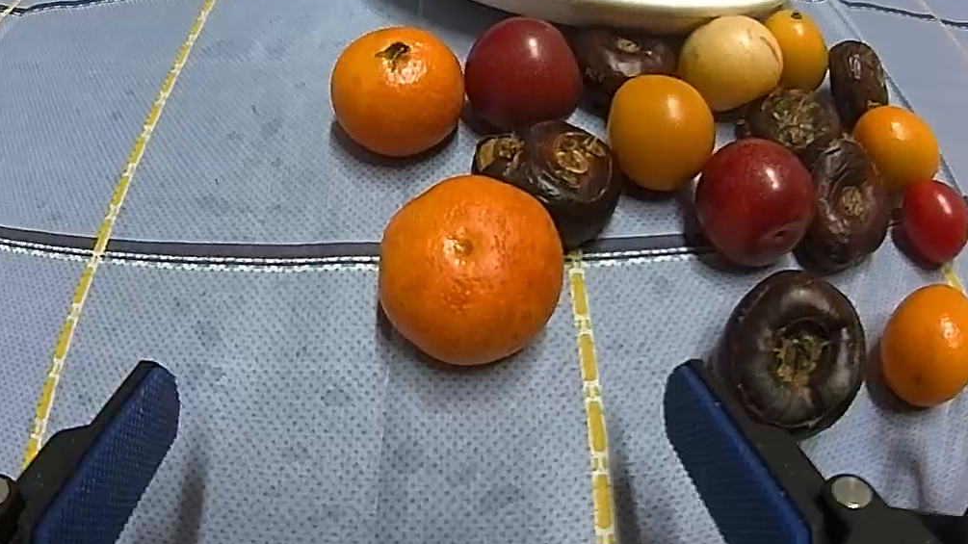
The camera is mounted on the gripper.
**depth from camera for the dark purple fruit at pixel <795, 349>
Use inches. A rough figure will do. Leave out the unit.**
5

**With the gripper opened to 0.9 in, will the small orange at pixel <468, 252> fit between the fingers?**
no

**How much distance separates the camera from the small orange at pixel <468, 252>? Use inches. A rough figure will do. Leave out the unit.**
5

